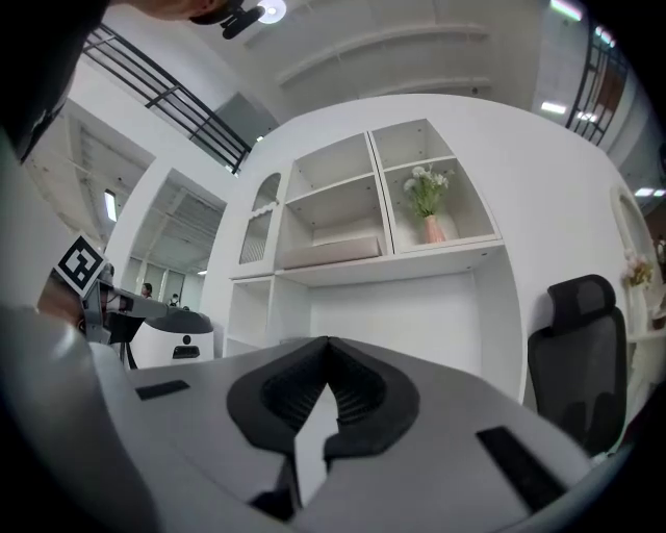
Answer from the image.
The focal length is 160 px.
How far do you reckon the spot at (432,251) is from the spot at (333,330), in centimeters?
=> approx. 50.3cm
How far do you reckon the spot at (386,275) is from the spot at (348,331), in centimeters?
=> approx. 28.8cm
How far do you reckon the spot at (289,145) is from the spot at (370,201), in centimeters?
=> approx. 144.4cm
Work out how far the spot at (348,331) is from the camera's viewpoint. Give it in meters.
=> approx. 0.625m
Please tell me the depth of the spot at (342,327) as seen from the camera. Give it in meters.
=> approx. 0.641m
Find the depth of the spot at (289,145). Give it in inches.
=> approx. 56.6in
